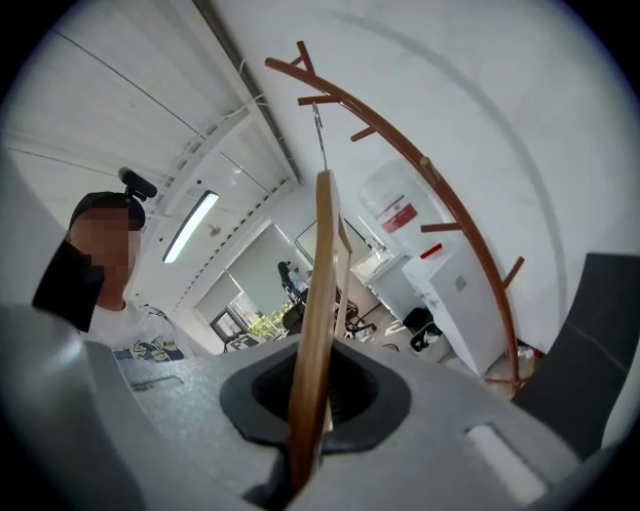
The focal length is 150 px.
viewer distance to the spot at pixel column 272, row 140 = 1.7 m
3D dist the spot at pixel column 272, row 140 to the spot at pixel column 407, row 154 = 2.0 m
the spot at pixel column 418, row 133 depth estimate = 0.4 m
depth reading for the spot at pixel column 203, row 331 = 3.5 m
